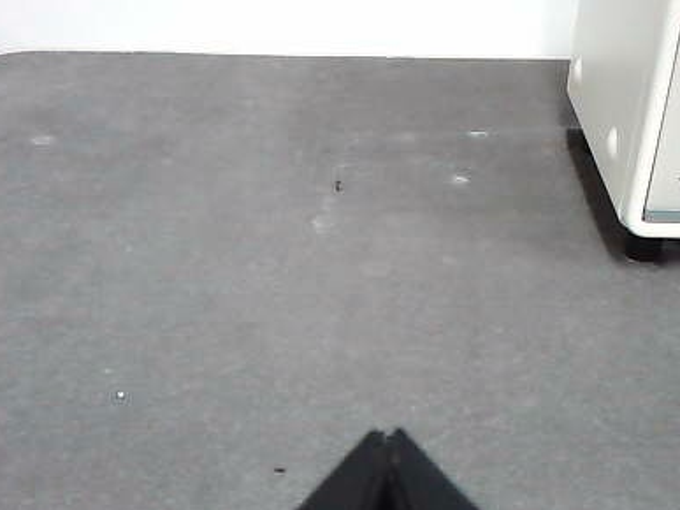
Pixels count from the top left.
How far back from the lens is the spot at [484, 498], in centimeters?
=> The camera is 27.1 cm from the spot at [484, 498].
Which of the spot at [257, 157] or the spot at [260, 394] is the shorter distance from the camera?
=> That would be the spot at [260, 394].
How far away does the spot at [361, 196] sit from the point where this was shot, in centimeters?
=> 47.9 cm.
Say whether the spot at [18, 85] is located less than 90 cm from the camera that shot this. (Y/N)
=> Y
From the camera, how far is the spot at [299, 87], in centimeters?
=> About 65.0 cm from the camera.
